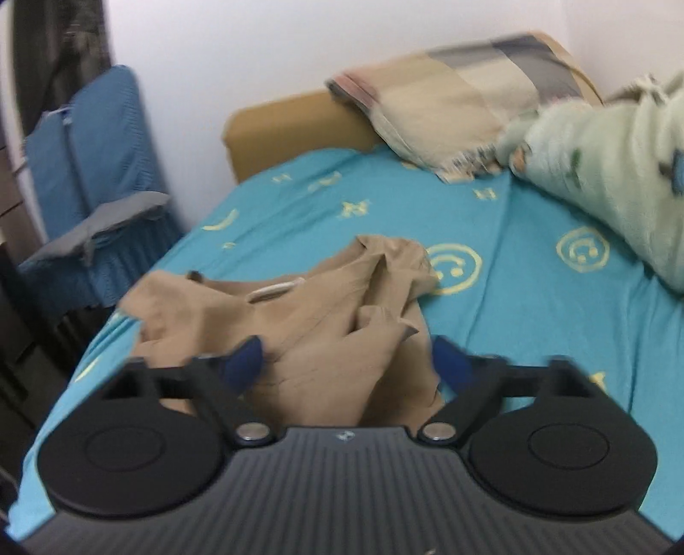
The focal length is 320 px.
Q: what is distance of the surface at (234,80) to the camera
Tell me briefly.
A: The surface at (234,80) sits 82.0 centimeters from the camera.
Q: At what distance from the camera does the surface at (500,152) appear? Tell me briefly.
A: The surface at (500,152) appears at a camera distance of 49.1 centimeters.
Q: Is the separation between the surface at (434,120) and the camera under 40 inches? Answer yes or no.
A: Yes.
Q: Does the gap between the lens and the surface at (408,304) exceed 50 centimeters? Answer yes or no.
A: No.
